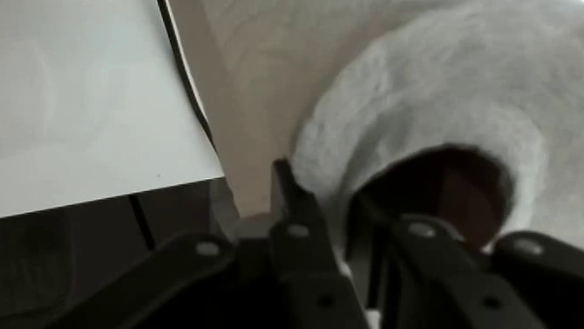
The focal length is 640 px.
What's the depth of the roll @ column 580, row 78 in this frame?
Roughly 0.147 metres from the viewpoint.
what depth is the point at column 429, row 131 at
I'd estimate 0.147 metres.
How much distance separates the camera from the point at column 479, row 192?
That's 0.164 metres.
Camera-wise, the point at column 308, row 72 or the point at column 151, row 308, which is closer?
That would be the point at column 151, row 308.
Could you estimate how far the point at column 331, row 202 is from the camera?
Approximately 0.156 metres.
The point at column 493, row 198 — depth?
I'd say 0.163 metres.
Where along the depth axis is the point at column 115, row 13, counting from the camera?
It's 0.585 metres away.
